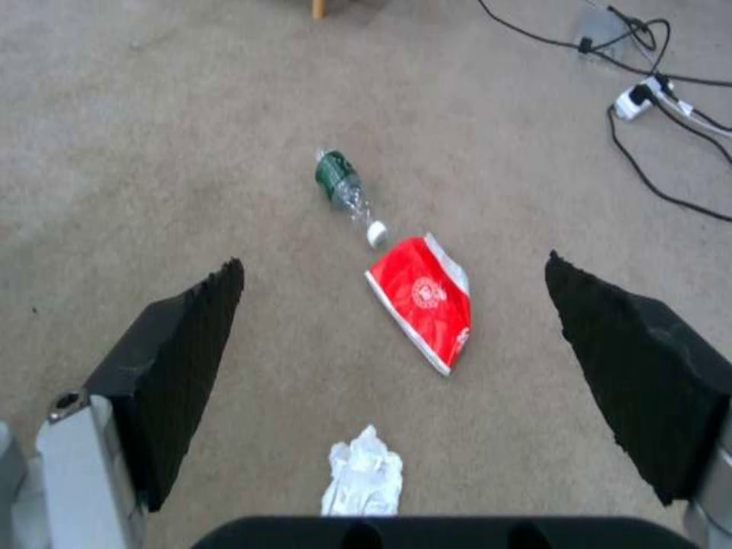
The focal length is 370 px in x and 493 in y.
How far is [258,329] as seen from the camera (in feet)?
1.692

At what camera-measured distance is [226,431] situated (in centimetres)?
43.8

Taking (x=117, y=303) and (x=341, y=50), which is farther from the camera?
(x=341, y=50)

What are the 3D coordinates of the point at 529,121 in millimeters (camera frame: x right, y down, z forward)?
(391, -274, 888)

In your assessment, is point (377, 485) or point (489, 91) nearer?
point (377, 485)

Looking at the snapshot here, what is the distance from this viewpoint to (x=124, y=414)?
68mm

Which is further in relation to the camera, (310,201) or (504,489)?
(310,201)

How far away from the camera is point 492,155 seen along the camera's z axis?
79.9 centimetres

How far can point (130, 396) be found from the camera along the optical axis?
0.220 feet

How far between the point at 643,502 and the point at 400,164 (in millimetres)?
549

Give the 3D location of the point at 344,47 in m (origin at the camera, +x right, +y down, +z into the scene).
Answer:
(-0.061, -0.465, 1.017)

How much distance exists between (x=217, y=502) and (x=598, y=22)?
1441 mm

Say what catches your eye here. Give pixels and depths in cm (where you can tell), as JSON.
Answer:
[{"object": "green-labelled clear bottle", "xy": [344, 189]}, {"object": "crumpled white tissue", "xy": [363, 474], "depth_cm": 40.7}, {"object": "flat red packet", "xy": [422, 302], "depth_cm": 52.7}]

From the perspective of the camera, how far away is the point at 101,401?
0.067 m

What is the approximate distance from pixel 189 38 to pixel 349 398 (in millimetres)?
882

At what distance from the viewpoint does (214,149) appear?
0.724 meters

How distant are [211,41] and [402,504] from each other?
0.964 metres

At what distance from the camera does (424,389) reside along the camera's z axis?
1.608 feet
